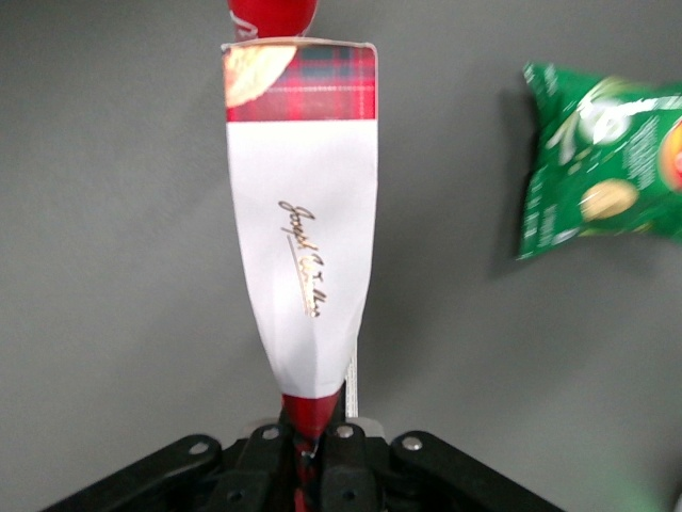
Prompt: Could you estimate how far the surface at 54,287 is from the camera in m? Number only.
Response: 0.310

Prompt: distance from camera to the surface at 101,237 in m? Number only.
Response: 0.311

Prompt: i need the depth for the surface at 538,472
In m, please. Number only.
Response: 0.418

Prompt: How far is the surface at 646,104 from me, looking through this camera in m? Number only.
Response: 0.289

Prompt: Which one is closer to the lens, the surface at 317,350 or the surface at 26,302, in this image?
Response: surface at 317,350

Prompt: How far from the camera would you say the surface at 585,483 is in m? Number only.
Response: 0.435

